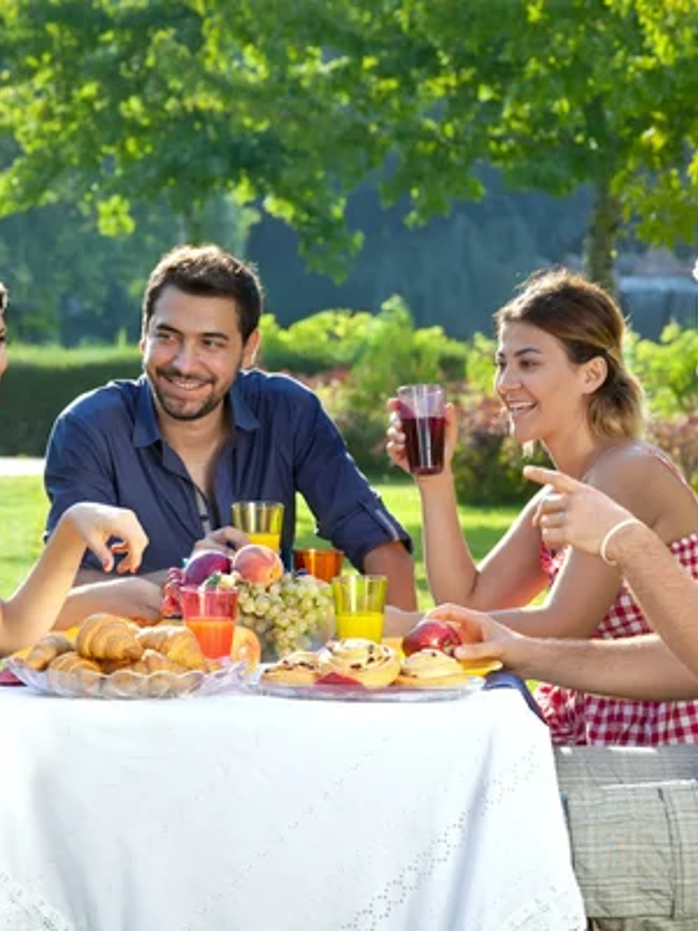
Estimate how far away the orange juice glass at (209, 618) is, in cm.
418.0
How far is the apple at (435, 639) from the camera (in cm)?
422.7
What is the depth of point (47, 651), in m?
3.918
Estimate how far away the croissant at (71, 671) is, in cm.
370.9
